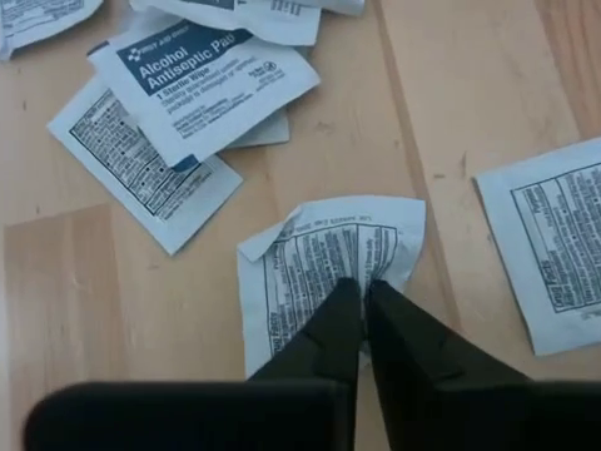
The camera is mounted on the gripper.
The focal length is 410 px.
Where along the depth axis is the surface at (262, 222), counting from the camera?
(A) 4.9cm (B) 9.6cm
B
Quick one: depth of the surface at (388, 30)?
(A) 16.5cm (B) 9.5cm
B
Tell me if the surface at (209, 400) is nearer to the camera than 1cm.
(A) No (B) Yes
A
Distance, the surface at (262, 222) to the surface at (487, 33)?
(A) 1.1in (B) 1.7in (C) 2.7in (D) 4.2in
C
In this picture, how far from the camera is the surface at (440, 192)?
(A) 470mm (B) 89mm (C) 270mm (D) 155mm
B
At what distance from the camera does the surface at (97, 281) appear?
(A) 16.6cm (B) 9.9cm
B
